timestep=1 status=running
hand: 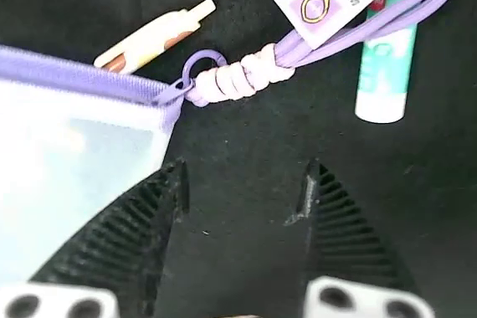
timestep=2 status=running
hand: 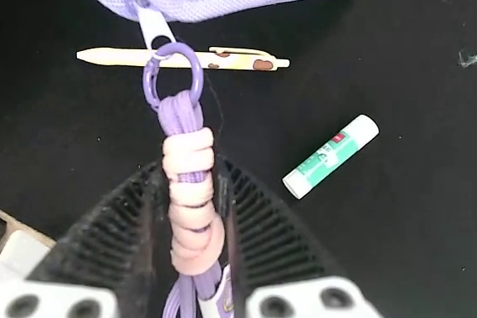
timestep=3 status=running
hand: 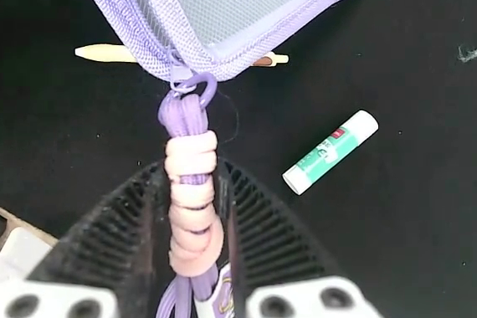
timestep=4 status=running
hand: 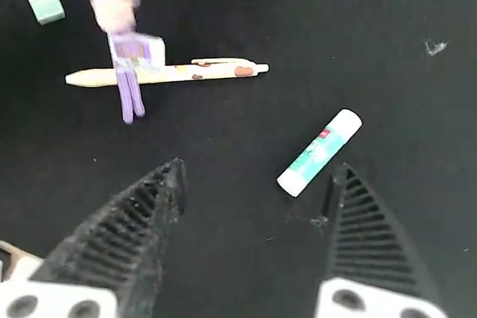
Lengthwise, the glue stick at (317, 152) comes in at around 9.0 cm.
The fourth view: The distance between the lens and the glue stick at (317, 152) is 30.8 cm.
